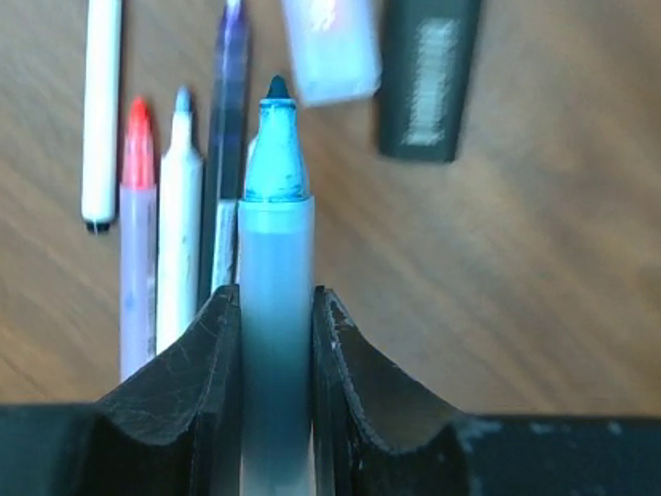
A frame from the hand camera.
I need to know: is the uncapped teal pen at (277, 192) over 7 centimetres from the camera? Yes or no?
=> yes
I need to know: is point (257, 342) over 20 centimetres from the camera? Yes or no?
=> no
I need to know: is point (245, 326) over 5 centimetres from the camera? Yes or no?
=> yes
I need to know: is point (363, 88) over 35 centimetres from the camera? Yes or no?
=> no
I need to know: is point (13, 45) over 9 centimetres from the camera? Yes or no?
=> yes
